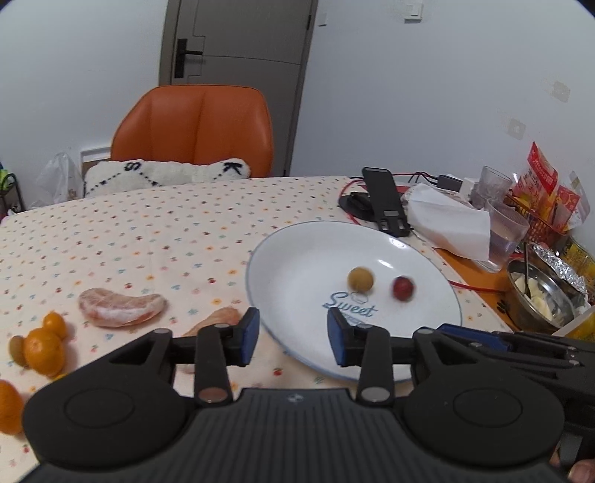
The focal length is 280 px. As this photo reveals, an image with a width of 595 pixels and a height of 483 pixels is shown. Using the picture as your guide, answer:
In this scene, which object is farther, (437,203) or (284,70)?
(284,70)

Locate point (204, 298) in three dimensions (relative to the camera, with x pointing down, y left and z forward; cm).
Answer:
(4.8, 8.6, 25.1)

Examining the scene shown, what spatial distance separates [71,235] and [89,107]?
139.1 cm

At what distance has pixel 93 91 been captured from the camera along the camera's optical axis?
1036 mm

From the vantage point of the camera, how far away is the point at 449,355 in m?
0.083

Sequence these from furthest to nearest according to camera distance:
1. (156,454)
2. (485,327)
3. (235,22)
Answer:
(235,22)
(485,327)
(156,454)

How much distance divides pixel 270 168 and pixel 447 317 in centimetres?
55.6

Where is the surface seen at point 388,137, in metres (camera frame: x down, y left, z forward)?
(-0.473, -0.396, 1.066)

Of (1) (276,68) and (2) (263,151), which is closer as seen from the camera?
(2) (263,151)

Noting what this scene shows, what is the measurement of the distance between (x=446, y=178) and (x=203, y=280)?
0.615 meters

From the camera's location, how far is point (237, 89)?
684 mm

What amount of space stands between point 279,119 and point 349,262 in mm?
1608

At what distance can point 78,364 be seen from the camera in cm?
16.1

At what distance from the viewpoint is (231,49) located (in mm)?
1260

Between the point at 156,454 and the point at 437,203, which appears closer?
the point at 156,454

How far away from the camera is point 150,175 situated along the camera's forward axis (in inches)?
24.48

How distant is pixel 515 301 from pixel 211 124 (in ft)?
2.605

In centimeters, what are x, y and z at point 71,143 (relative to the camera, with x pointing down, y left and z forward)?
(-61.3, 130.2, 113.0)

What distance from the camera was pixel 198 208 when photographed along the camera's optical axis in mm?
389

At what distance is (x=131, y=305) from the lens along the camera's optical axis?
205 mm

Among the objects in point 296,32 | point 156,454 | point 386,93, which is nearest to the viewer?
point 156,454

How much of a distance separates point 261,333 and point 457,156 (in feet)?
2.962

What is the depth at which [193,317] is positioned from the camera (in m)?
0.230
